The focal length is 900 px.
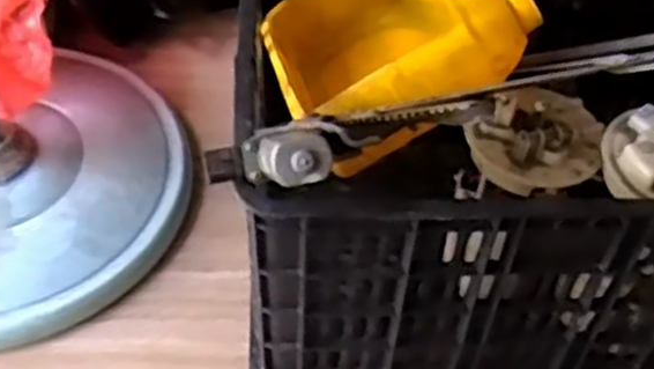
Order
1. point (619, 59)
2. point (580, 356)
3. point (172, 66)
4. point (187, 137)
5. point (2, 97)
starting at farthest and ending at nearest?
point (172, 66) → point (187, 137) → point (2, 97) → point (580, 356) → point (619, 59)

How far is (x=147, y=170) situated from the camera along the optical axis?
97.7 centimetres

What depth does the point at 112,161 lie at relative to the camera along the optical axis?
979 mm

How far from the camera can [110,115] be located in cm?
102.2

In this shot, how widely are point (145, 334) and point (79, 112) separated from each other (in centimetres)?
27.7

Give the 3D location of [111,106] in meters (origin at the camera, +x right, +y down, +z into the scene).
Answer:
(-0.243, -0.088, 1.032)

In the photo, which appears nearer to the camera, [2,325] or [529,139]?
[529,139]

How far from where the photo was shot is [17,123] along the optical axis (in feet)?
3.27

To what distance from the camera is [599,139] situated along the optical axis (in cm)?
74.2

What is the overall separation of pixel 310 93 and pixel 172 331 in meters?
0.27

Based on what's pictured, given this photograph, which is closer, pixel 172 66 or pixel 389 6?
pixel 389 6

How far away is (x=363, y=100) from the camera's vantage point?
746 mm

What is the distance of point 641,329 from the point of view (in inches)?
31.32

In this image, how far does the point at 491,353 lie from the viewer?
858 millimetres

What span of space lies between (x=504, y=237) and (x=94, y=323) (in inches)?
16.93

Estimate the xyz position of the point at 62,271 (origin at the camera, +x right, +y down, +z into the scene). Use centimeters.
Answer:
(-25.7, 8.4, 89.7)

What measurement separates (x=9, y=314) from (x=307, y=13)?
403 millimetres

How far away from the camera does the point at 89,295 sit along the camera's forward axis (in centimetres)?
89.7

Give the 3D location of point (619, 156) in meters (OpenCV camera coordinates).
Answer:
(0.231, -0.022, 0.702)

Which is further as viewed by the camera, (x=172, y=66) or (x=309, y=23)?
(x=172, y=66)

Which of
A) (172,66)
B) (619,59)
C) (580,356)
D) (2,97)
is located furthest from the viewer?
(172,66)

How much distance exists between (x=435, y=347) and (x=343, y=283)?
0.437 ft
